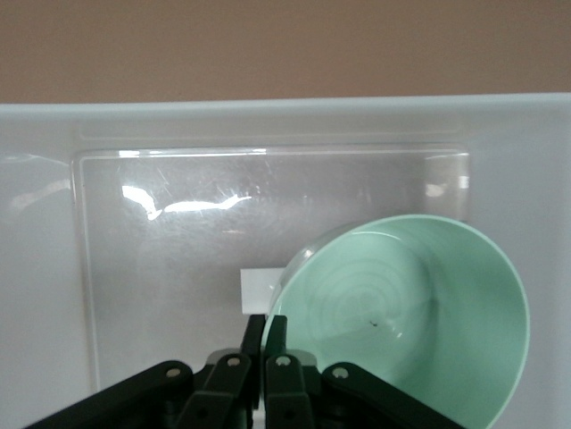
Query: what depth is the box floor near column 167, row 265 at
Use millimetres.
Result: about 263 millimetres
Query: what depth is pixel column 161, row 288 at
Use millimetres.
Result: about 265 millimetres
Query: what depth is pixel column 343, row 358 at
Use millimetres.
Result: about 196 millimetres
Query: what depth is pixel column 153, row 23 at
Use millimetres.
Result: about 245 millimetres
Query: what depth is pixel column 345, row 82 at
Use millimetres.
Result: about 252 millimetres
